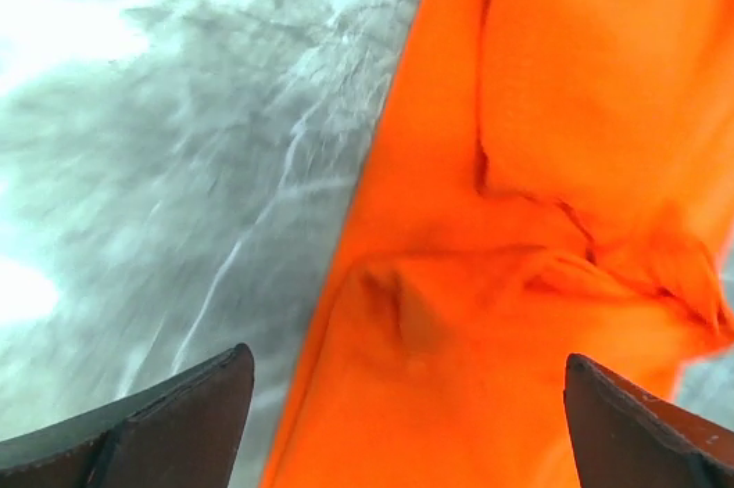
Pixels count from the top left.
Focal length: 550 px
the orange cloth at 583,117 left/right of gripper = right
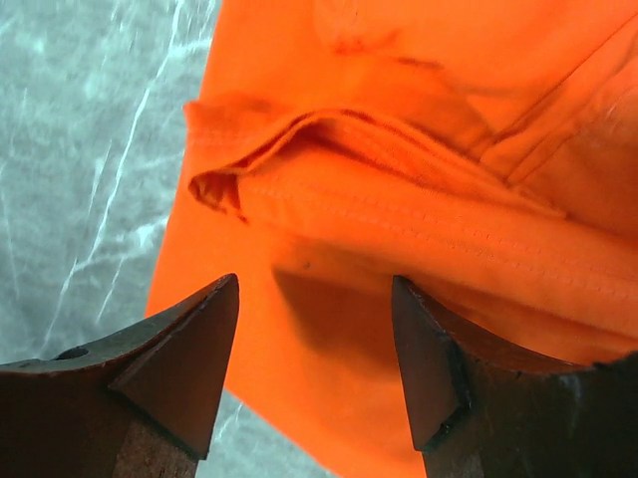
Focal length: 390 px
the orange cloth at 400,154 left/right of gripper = right
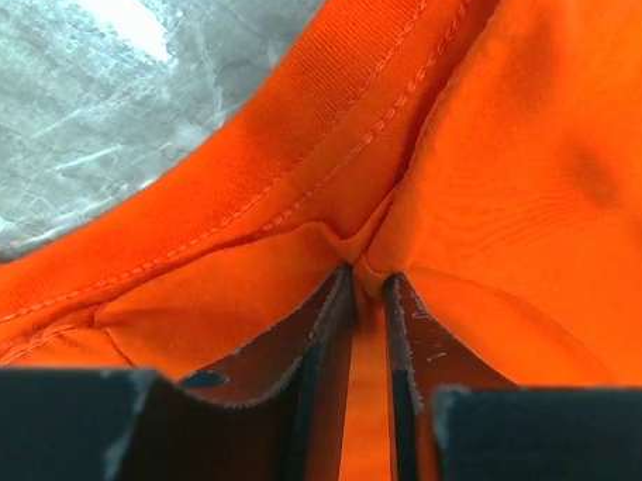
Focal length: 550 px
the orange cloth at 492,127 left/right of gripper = right
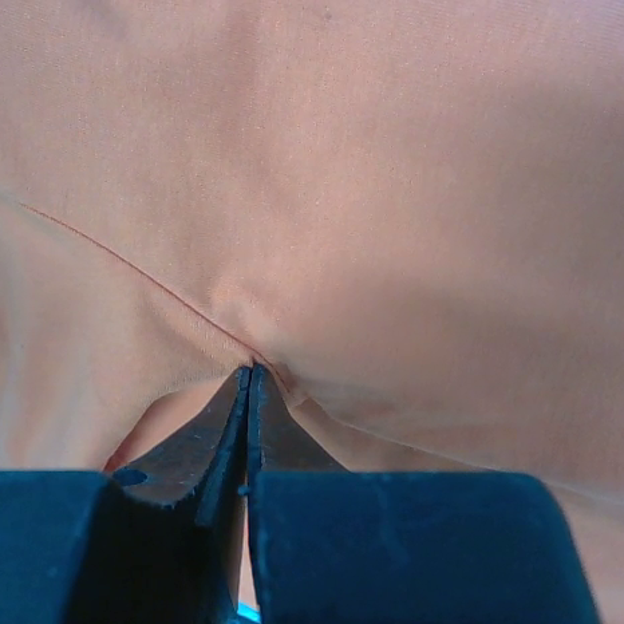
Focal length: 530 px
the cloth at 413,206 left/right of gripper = right
